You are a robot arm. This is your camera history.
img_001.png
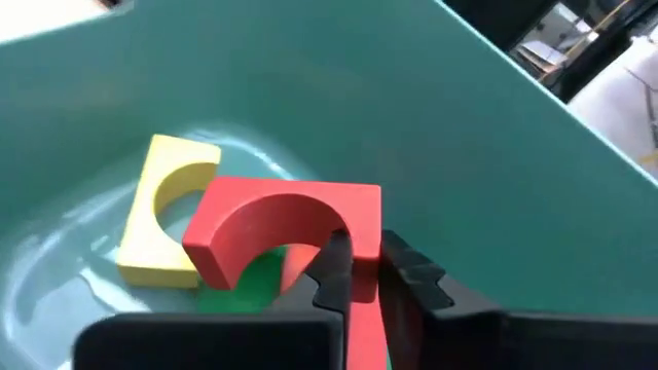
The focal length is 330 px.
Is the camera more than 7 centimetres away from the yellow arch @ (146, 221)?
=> yes
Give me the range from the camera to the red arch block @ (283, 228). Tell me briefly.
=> It's about 12.2 centimetres away.
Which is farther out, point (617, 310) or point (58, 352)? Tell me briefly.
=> point (617, 310)
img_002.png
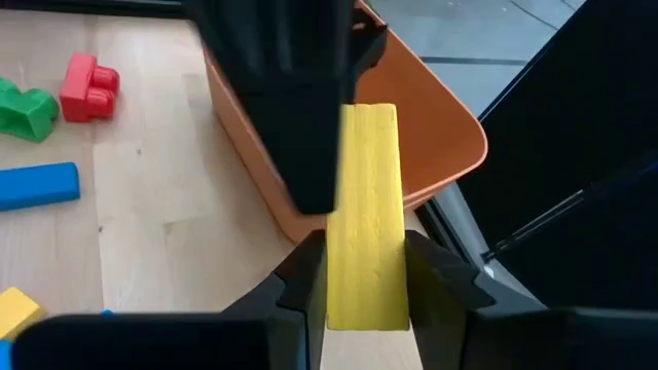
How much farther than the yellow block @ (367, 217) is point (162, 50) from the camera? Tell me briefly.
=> Roughly 30.1 centimetres farther from the camera.
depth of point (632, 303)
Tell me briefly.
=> Its depth is about 100.7 centimetres.
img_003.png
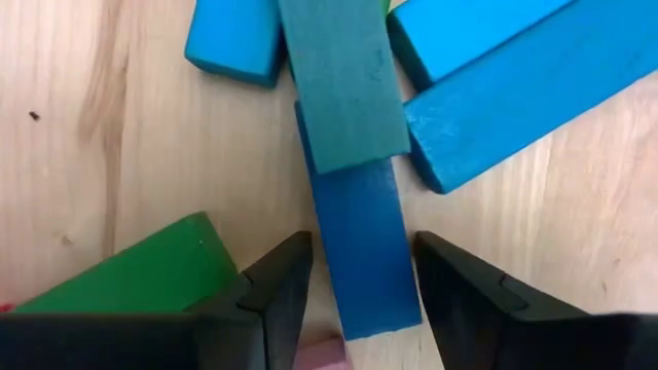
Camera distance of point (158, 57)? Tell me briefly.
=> 9.6 centimetres.
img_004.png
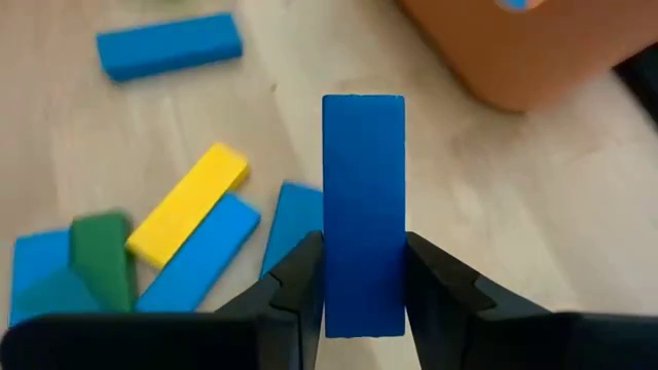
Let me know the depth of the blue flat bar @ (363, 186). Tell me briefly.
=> About 9.8 centimetres.
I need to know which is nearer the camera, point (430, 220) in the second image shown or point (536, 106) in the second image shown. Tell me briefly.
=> The closer one is point (430, 220) in the second image shown.
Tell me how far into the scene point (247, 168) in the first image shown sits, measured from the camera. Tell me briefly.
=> Approximately 19.1 centimetres.
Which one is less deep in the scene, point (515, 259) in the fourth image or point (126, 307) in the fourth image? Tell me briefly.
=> Looks like point (126, 307) in the fourth image.
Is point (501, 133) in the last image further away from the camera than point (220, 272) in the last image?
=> yes
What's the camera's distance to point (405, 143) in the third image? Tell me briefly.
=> Around 7.4 centimetres.
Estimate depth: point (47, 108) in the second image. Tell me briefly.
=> Looks like 29.1 centimetres.
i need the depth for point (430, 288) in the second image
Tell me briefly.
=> Roughly 7.5 centimetres.
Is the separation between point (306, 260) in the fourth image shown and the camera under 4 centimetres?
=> no
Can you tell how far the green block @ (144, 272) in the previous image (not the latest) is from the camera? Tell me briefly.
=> Roughly 8.9 centimetres from the viewpoint.
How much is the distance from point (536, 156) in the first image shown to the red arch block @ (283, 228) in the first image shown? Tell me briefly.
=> 10.5 centimetres
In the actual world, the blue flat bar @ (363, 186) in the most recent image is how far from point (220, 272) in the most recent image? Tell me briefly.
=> About 11.7 centimetres apart.
